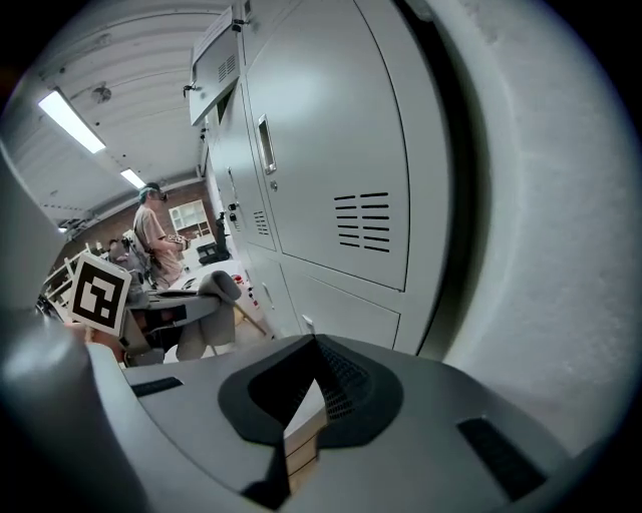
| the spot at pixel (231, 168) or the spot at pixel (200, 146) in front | the spot at pixel (231, 168) |
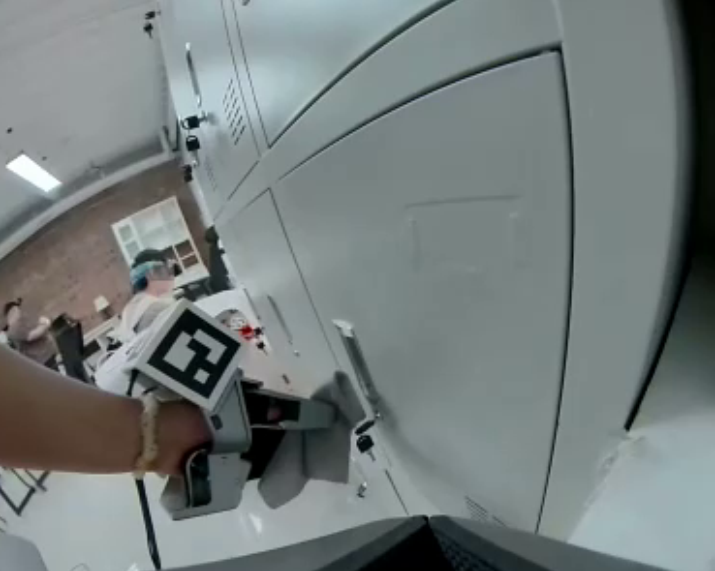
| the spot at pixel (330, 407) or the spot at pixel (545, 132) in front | the spot at pixel (545, 132) |
